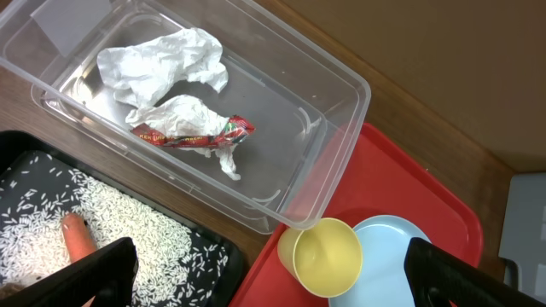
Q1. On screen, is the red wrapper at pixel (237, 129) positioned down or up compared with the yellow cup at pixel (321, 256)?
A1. up

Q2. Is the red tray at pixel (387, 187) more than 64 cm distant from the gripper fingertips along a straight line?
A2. No

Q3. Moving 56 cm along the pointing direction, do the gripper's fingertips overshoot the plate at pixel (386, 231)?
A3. Yes

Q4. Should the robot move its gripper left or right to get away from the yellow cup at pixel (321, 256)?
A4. left

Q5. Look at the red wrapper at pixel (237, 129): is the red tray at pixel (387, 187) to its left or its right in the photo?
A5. right

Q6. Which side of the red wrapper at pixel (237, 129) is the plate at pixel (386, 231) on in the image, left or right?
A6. right

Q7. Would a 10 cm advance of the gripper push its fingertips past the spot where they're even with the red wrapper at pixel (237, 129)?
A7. No

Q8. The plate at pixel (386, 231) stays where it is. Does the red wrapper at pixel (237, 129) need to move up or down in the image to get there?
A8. down

